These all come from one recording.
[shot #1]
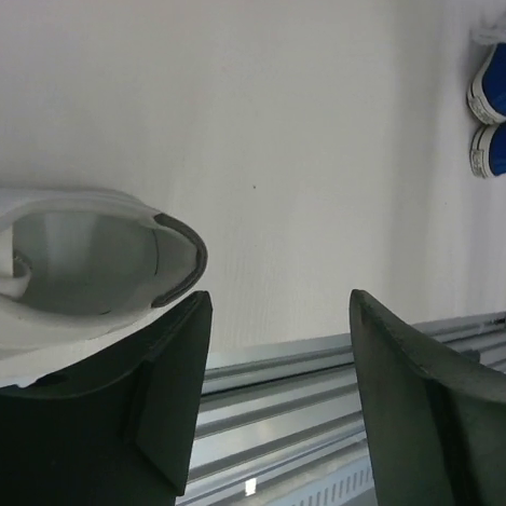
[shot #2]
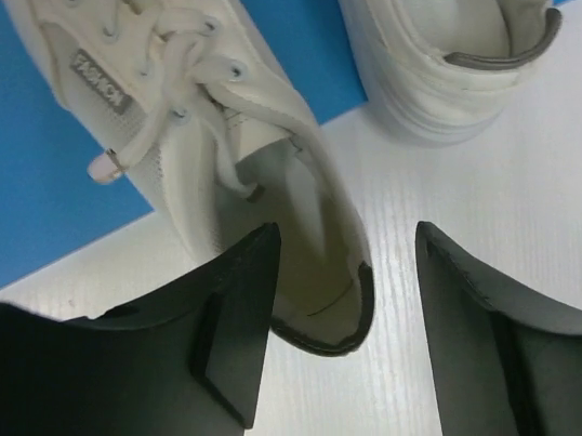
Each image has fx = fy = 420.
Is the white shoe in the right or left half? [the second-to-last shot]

Left.

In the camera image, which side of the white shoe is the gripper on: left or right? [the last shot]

Left.

